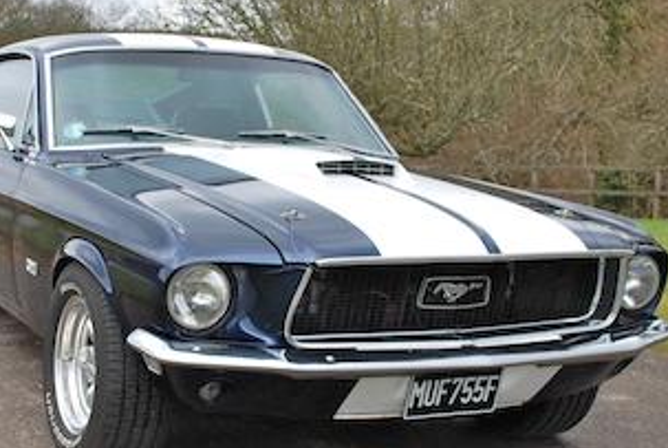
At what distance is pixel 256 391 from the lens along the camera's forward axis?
338cm

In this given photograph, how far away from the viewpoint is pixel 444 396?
140 inches

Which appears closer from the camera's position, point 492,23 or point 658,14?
point 492,23

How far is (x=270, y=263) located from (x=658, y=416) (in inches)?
106

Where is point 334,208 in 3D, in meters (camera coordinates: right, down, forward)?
(0.00, -0.05, 3.70)

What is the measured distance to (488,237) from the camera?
12.1ft

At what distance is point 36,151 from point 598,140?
63.0 ft

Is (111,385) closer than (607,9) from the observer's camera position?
Yes

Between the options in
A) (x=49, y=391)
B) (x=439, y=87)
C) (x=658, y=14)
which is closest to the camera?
(x=49, y=391)

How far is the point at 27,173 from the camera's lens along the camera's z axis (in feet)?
15.2

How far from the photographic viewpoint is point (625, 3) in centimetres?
2573

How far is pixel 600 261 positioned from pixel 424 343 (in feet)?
2.61

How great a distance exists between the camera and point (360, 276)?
136 inches

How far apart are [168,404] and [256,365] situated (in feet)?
1.90

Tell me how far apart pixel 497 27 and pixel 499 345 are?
662 inches

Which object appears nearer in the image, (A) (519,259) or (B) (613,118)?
(A) (519,259)

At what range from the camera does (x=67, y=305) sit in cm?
409

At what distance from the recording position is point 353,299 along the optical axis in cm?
349

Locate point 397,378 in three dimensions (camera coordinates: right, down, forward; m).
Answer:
(0.20, 0.48, 3.45)

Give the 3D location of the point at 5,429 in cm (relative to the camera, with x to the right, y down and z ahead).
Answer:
(-135, 84, 437)

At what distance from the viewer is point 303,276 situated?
131 inches

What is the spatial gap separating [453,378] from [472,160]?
61.6 ft

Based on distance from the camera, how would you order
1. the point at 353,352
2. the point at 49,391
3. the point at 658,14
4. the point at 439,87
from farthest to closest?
the point at 658,14 → the point at 439,87 → the point at 49,391 → the point at 353,352
